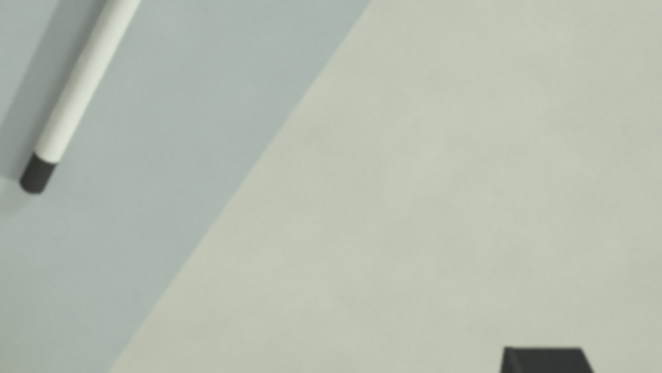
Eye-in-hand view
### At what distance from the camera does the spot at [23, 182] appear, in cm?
Depth: 28.6 cm.

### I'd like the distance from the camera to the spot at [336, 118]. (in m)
0.297 m.

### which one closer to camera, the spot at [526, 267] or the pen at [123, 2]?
It's the pen at [123, 2].

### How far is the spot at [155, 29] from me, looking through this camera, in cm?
Looks like 27.5 cm.

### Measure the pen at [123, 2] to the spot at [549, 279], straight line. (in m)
About 0.185 m.

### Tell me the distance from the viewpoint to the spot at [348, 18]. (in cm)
Roughly 27.9 cm from the viewpoint.

